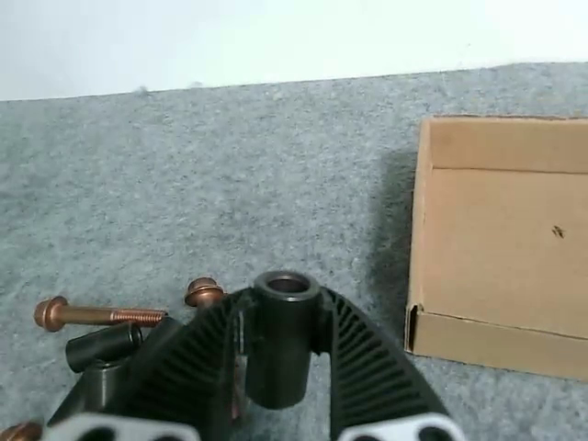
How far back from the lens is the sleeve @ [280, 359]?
12.1 centimetres

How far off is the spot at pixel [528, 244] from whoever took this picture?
23.8 centimetres

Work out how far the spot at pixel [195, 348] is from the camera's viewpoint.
9.3 centimetres

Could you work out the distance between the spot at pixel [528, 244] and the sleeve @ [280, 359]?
18.1 centimetres

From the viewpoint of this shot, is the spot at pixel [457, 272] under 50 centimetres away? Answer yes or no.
yes

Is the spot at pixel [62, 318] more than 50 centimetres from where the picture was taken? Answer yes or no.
no

